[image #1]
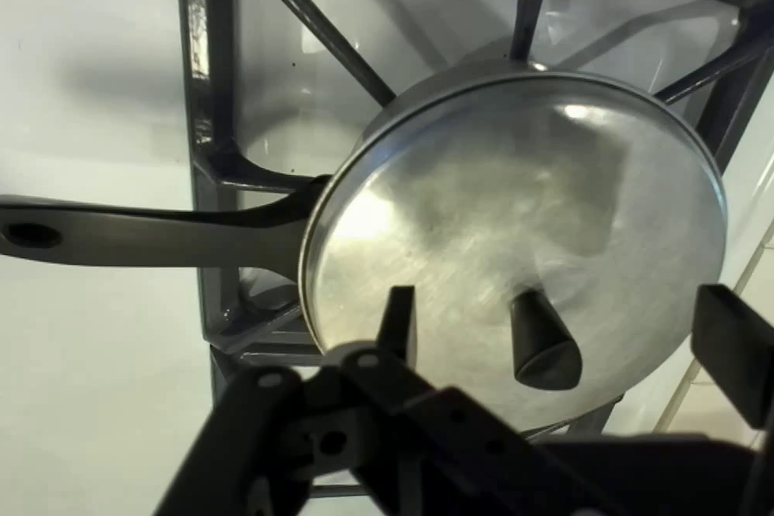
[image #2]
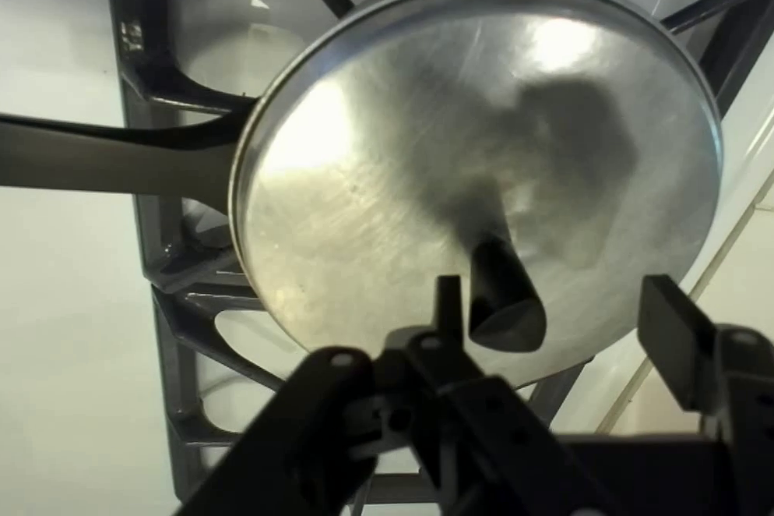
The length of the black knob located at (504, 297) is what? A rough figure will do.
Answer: 33 millimeters
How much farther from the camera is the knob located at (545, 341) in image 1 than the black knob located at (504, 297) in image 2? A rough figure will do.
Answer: 26 millimeters
